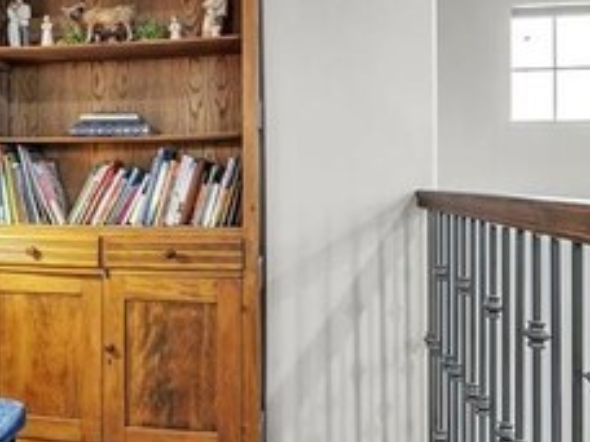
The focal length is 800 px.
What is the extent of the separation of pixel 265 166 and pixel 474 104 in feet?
7.47

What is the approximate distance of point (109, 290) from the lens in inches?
98.6

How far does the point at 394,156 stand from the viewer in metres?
2.87

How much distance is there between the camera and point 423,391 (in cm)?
291

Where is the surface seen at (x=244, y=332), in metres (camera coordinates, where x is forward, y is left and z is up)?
(2.48, 0.16, -0.34)

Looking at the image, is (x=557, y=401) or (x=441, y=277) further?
(x=441, y=277)

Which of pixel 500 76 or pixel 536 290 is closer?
pixel 536 290

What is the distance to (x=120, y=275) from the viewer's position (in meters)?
2.50

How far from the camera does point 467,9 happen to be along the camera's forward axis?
190 inches

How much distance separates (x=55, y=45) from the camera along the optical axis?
2.62 m

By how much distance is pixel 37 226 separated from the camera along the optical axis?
2.53 m

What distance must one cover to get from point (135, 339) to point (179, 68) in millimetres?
994

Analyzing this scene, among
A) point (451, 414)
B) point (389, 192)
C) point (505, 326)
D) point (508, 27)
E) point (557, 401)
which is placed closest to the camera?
point (557, 401)

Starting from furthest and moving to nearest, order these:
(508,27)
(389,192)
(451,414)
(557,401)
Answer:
(508,27)
(389,192)
(451,414)
(557,401)

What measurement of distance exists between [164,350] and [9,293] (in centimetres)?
55

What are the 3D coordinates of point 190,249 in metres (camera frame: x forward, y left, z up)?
(2.49, 0.33, -0.09)

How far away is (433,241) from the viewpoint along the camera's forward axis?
2.68 metres

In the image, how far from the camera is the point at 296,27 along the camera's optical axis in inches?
112

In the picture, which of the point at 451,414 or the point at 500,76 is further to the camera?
the point at 500,76

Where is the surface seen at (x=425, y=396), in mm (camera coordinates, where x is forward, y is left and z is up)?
(2910, -412, -590)

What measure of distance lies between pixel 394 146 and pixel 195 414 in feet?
3.68

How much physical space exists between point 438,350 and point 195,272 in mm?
779

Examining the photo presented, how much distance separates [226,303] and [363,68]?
3.15ft
